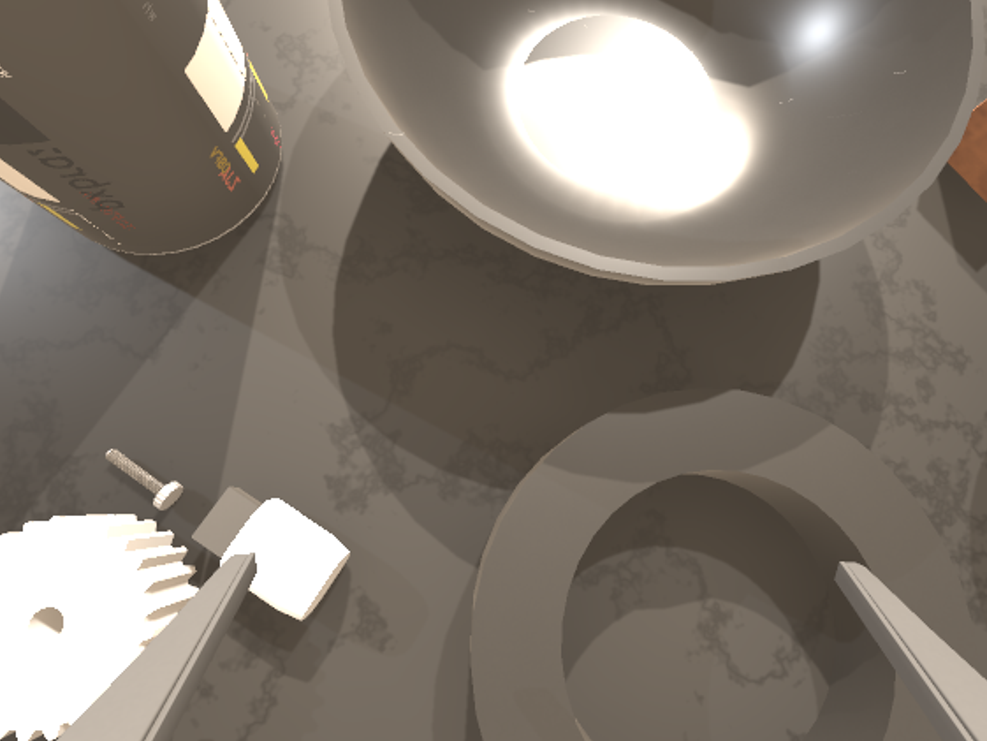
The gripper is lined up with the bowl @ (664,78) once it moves 0.043 m right and 0.081 m up.
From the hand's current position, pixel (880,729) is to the right.
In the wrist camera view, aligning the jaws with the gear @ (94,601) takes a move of 0.096 m left and 0.024 m down.
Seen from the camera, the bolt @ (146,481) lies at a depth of 0.155 m.
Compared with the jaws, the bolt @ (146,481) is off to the left.
